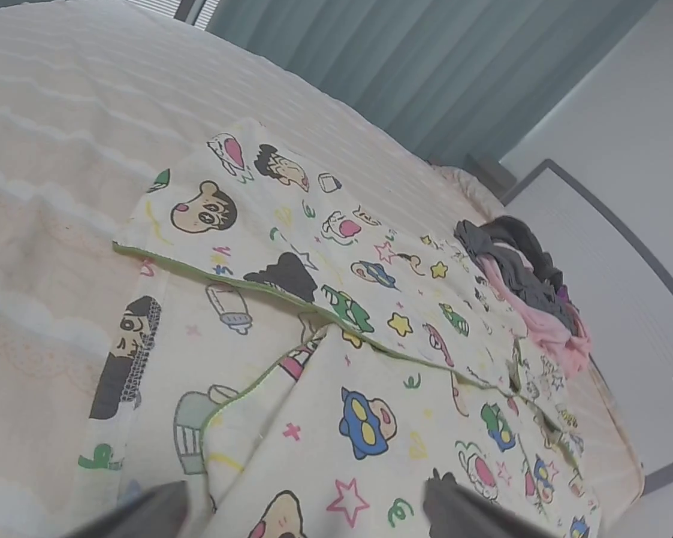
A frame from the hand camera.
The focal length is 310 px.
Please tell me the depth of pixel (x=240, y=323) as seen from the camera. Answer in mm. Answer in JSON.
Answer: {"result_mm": 164}
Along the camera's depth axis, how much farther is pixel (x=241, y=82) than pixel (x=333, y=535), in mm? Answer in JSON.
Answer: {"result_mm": 478}
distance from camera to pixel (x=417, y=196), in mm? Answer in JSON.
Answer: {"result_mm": 737}
